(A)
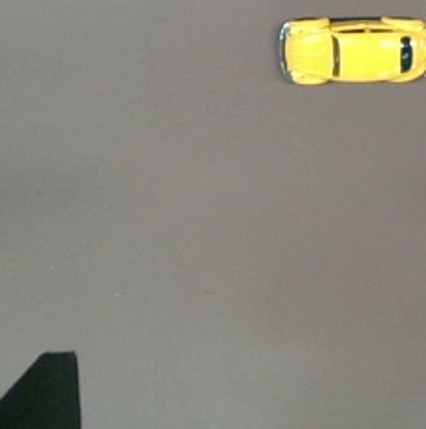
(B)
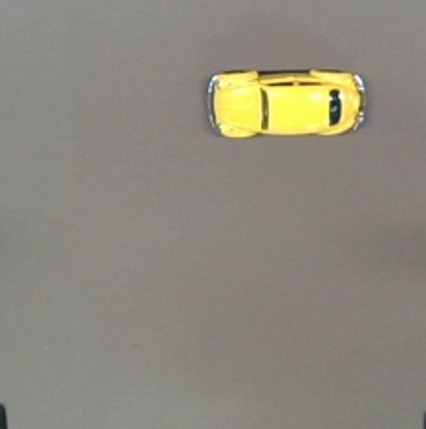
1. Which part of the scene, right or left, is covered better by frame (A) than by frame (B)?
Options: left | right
left
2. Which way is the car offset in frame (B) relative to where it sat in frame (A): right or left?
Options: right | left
left
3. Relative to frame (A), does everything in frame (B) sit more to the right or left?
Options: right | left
left
